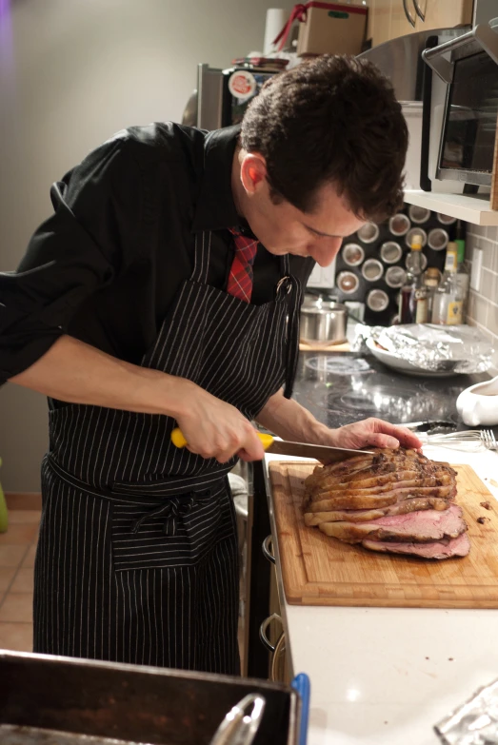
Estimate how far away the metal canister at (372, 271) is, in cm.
315.8
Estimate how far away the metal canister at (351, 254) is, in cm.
314.8
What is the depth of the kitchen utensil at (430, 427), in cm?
192.5
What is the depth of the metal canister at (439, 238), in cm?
308.6
